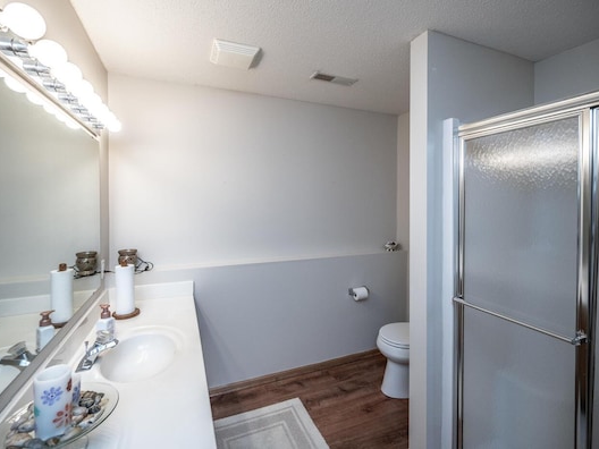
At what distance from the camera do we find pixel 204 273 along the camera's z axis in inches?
81.6

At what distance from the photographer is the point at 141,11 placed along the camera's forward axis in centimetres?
132

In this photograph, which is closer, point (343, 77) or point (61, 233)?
point (61, 233)

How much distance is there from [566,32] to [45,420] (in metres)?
2.65

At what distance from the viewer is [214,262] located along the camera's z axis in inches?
87.1

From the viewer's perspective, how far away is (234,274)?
2168 mm

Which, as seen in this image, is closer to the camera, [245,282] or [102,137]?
[102,137]

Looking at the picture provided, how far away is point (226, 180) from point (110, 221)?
838 millimetres

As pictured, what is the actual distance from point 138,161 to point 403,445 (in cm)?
252

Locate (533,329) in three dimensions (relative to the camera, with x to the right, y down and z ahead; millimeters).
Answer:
(982, 440, 1177)

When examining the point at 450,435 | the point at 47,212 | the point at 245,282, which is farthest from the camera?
the point at 245,282

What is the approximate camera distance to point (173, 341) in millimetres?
1322

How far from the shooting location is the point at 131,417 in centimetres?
82

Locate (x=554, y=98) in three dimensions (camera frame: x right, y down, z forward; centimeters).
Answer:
(158, -79, 175)

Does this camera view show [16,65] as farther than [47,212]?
No

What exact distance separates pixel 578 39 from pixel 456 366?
190 cm

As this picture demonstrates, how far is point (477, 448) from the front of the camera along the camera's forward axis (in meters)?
1.41

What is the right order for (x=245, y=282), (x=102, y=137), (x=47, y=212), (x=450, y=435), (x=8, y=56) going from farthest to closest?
(x=245, y=282) > (x=102, y=137) > (x=450, y=435) > (x=47, y=212) > (x=8, y=56)

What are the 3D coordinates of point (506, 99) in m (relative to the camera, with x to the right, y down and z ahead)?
(1.25, -0.75, 1.69)

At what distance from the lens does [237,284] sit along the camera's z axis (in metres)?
2.18

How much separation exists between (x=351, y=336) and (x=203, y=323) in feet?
4.32

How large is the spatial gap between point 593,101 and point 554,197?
0.40 meters

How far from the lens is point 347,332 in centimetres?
258
